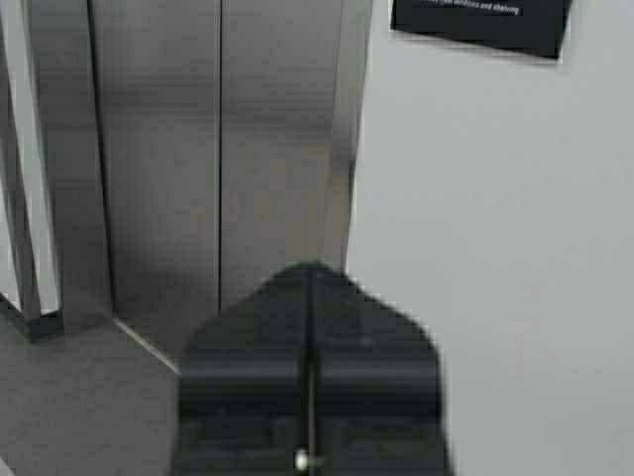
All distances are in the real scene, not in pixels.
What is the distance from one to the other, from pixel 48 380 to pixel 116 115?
2.589ft

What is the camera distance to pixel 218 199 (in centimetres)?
161.1

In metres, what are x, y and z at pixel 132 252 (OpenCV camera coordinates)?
(-0.559, -0.011, 1.990)

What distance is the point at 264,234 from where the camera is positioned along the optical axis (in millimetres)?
1528

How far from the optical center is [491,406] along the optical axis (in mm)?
876

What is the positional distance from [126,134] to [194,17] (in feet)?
1.53

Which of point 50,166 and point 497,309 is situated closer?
point 497,309

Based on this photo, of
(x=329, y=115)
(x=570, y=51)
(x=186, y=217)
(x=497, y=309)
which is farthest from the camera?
(x=186, y=217)

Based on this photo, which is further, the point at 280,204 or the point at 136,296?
the point at 136,296

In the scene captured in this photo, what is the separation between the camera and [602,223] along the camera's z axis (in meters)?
0.71

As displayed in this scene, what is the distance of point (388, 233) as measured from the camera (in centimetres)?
91.4

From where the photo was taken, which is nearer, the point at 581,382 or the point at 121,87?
the point at 581,382

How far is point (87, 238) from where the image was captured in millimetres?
2027

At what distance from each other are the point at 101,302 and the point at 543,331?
1683mm

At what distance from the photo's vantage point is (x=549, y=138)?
0.72 meters

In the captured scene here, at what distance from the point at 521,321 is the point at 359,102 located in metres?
0.35

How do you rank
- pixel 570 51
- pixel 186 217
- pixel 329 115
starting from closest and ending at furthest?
pixel 570 51 → pixel 329 115 → pixel 186 217

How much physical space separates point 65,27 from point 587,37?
1465 millimetres

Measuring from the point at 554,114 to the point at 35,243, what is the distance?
1.67 meters

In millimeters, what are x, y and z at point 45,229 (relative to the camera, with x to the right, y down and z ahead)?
(-805, -78, 1952)

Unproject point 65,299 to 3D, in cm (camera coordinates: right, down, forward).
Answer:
(-78.9, 13.8, 206.9)

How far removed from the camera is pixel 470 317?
86.1 cm

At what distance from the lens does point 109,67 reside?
1773 millimetres
